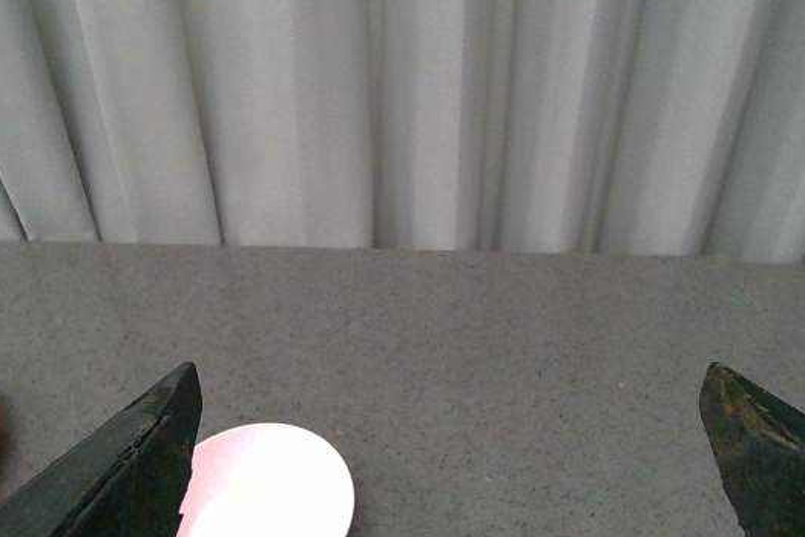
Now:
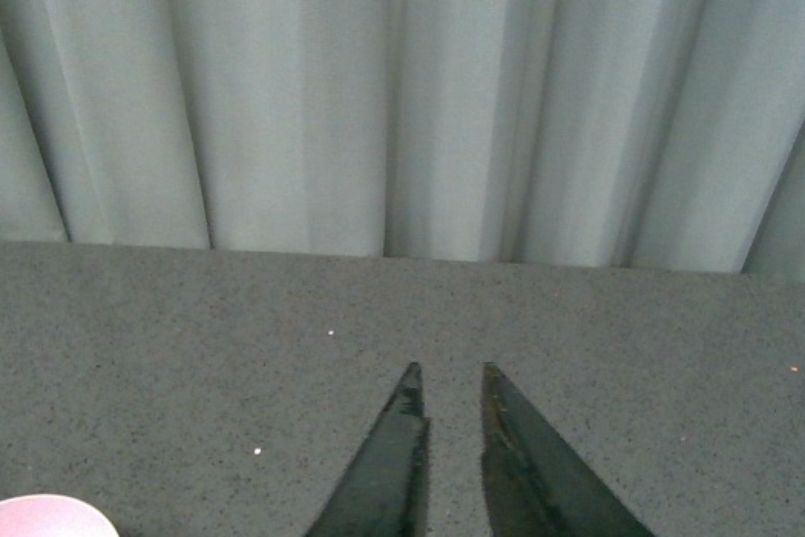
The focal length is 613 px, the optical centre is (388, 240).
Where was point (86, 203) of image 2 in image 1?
[114, 206]
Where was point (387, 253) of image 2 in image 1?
[375, 245]
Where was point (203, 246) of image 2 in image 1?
[215, 242]
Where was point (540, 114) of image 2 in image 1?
[503, 119]
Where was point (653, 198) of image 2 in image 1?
[610, 191]
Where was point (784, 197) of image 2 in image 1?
[726, 187]
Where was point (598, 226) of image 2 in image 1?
[560, 216]
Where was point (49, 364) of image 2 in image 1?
[86, 336]
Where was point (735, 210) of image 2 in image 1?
[679, 199]
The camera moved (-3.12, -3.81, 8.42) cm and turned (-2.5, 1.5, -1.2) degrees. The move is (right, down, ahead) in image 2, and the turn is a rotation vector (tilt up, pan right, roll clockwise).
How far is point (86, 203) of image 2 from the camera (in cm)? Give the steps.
Match in image 1: (114, 206)
Lens distortion: small
Corrected for the turn = (114, 206) rotated by (2.5, -1.5, 1.2) degrees = (95, 173)
Parallax in y = 173 - 203 = -30 px
Pixels from centre = 173 - 240 = -67 px
Depth = (focal length * move down - pixels from centre * move ahead) / parallax = (613 * (-3.81) - (-67) * 8.42) / (-30) = (-2335.53 - (-564.14)) / (-30) = -1771.39 / (-30) = 59.0 cm
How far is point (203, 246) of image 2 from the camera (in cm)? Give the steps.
Match in image 1: (215, 242)
Lens distortion: small
Corrected for the turn = (215, 242) rotated by (2.5, -1.5, 1.2) degrees = (198, 211)
Parallax in y = 211 - 246 = -35 px
Pixels from centre = 211 - 240 = -29 px
Depth = (focal length * move down - pixels from centre * move ahead) / parallax = (613 * (-3.81) - (-29) * 8.42) / (-35) = (-2335.53 - (-244.18)) / (-35) = -2091.35 / (-35) = 59.8 cm
